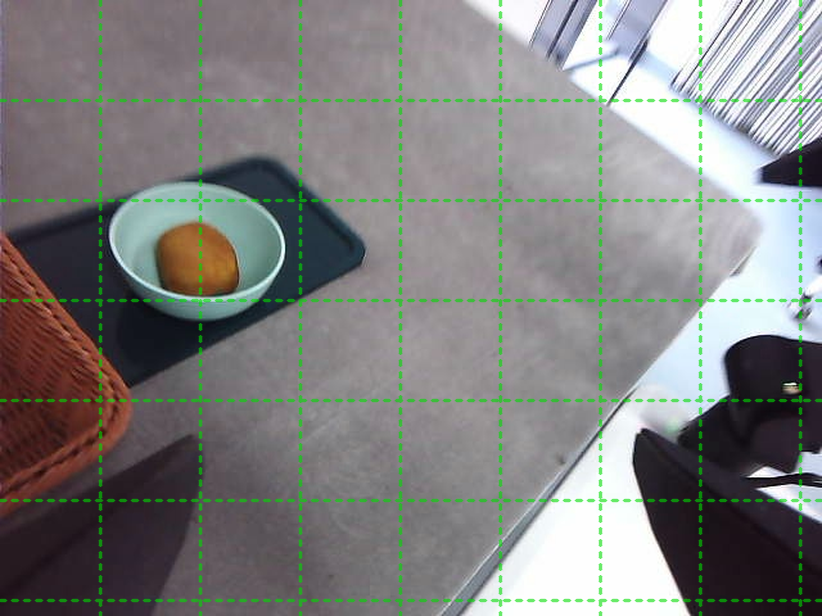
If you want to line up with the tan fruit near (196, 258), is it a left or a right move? left
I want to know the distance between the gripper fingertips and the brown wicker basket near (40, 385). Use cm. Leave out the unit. 34.0
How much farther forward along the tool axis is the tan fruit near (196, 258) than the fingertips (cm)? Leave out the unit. 31.8
